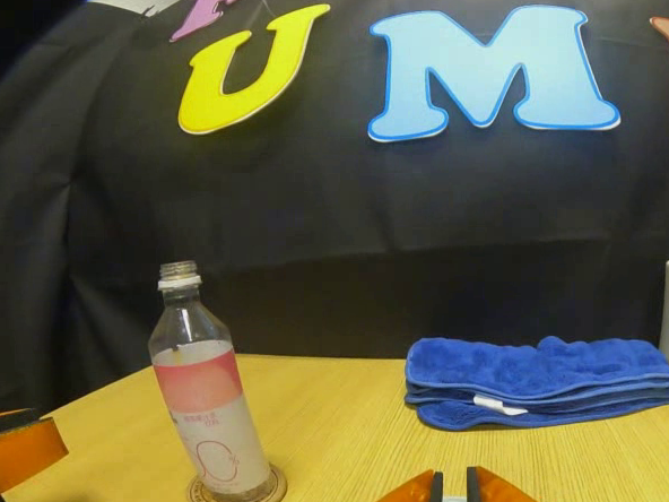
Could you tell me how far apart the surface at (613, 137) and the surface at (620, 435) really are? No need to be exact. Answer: 49 centimetres.
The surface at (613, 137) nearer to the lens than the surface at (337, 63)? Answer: Yes.
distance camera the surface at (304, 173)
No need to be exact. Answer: 62 centimetres.
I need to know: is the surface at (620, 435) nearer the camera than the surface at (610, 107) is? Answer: Yes.
